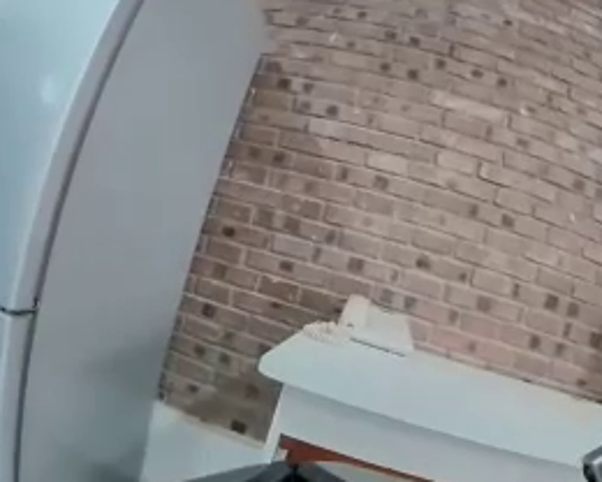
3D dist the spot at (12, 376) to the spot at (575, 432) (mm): 849
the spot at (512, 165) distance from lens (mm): 909
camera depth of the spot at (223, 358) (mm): 926
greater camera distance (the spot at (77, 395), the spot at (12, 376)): spot at (77, 395)
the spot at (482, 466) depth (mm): 322
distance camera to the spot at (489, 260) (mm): 880
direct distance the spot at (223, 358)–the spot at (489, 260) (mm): 778
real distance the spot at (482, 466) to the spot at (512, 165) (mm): 843
